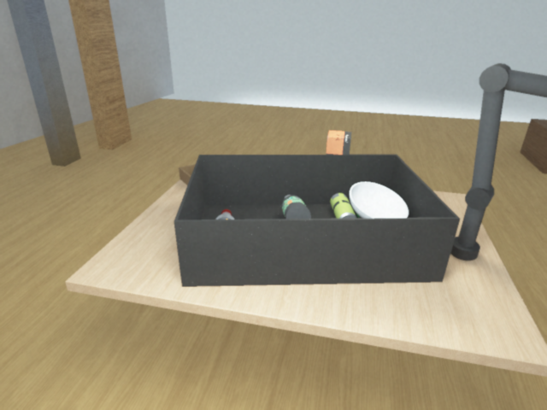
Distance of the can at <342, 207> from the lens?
1085mm.
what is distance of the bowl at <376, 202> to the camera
1051mm.
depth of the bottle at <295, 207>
897mm.
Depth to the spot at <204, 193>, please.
1175mm.
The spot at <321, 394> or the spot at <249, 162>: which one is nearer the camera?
The spot at <249, 162>.
